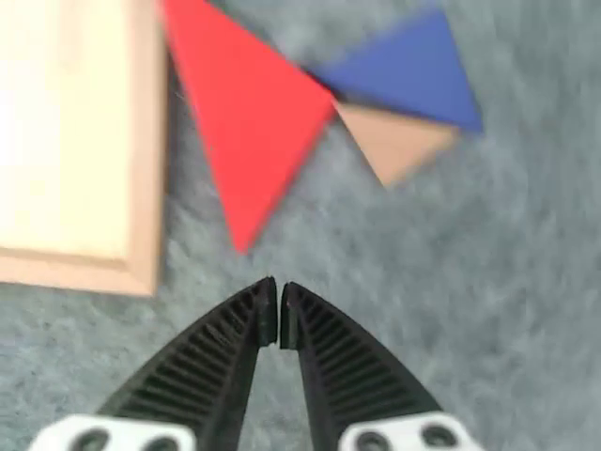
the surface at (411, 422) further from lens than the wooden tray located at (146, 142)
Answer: No.
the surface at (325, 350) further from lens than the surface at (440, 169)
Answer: No.
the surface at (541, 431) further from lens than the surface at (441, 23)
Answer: Yes.
